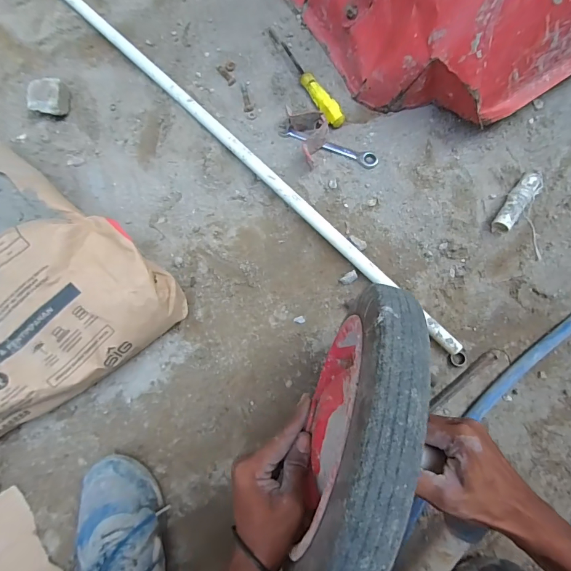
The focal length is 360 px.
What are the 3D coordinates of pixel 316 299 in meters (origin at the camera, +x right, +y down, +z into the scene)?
(0.046, 0.022, 0.541)

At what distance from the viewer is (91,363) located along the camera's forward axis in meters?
0.44

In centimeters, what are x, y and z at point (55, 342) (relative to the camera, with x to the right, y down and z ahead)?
(-27.4, 6.8, 43.1)

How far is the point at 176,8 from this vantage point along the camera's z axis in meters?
0.63

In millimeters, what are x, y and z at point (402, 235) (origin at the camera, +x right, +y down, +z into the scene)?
(179, -76, 555)

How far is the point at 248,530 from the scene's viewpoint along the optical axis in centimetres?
30.0

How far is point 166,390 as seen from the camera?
519 mm

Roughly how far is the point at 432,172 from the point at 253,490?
1.661ft

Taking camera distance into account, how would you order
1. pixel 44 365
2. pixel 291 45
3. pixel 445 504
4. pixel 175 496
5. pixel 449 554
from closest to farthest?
1. pixel 445 504
2. pixel 449 554
3. pixel 44 365
4. pixel 175 496
5. pixel 291 45

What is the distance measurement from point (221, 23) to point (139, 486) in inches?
28.72

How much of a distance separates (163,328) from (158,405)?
11.9 centimetres

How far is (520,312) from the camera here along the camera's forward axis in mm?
532

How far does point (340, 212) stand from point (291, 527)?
420mm

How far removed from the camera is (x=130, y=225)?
564 mm

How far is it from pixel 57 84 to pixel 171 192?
0.25 meters

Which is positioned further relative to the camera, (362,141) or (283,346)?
(362,141)

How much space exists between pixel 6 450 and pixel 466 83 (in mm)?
818

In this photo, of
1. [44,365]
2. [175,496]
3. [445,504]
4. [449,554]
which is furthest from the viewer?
[175,496]

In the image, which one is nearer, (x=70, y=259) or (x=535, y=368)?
(x=70, y=259)

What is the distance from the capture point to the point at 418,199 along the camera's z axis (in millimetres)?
561

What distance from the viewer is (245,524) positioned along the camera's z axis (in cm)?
30.3

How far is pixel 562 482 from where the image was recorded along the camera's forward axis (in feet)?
1.59

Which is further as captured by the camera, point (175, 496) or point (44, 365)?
point (175, 496)
